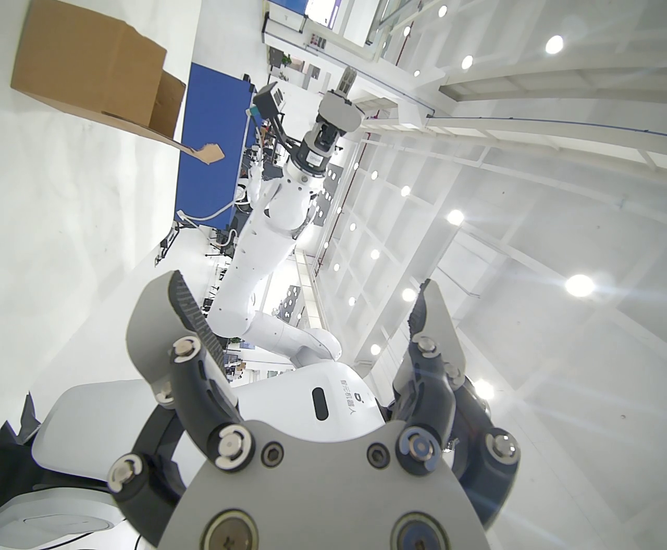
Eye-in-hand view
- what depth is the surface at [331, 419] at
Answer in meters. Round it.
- 0.45 m
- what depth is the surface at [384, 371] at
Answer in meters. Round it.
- 5.98 m
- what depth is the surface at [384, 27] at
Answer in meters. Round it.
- 5.32 m
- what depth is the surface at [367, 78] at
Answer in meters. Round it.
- 5.53 m
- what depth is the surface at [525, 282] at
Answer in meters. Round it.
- 3.74 m
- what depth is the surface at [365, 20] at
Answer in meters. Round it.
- 5.21 m
